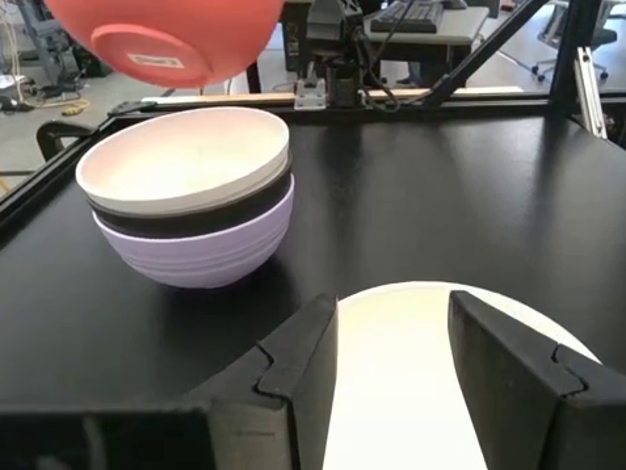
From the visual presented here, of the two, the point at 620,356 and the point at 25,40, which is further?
the point at 25,40

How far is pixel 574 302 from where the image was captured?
31.4 cm

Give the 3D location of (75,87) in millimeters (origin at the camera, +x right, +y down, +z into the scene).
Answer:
(-2038, -1278, 3888)

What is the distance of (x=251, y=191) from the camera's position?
29.5 centimetres

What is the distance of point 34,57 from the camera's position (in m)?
3.988

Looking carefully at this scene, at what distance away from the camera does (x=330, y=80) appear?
2.265 feet

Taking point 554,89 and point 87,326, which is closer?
point 87,326

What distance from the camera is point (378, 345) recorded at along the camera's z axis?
25.3 cm

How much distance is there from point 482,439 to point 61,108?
418.6 centimetres

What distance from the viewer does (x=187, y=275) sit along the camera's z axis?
310 millimetres

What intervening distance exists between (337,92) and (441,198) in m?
0.319

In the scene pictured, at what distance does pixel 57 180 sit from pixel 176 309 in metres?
0.309

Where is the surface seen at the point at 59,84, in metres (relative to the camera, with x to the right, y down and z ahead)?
(-2.149, -1.286, 3.855)

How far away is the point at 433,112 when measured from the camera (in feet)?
2.192

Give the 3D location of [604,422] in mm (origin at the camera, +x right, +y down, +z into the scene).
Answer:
(35, 22, 47)

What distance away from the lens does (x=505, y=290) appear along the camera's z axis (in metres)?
0.333

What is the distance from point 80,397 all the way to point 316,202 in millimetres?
277

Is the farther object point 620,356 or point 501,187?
point 501,187

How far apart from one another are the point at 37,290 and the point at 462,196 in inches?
16.39

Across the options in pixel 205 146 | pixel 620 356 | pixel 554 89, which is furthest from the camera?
pixel 554 89

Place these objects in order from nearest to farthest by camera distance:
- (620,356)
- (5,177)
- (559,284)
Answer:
(620,356)
(559,284)
(5,177)

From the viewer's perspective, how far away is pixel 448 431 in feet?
0.745

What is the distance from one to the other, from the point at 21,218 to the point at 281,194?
32.4 centimetres
